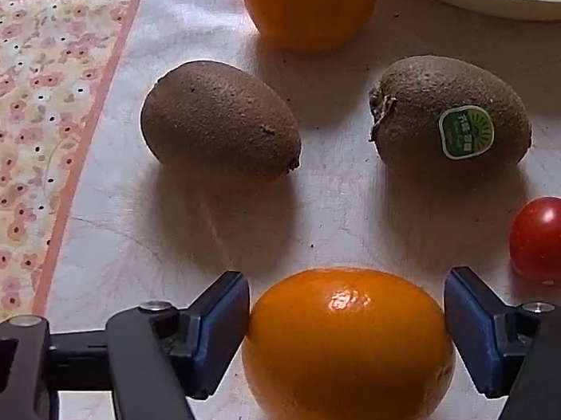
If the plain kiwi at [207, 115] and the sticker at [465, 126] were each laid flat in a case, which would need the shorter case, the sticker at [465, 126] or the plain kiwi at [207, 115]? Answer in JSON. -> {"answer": "the sticker"}
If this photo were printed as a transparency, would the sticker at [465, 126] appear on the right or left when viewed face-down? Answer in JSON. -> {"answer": "left"}
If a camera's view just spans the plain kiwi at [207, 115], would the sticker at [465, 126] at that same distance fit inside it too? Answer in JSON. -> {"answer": "yes"}
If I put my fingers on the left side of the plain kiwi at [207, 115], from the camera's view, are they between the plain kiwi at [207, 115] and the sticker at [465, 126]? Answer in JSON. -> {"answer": "no"}
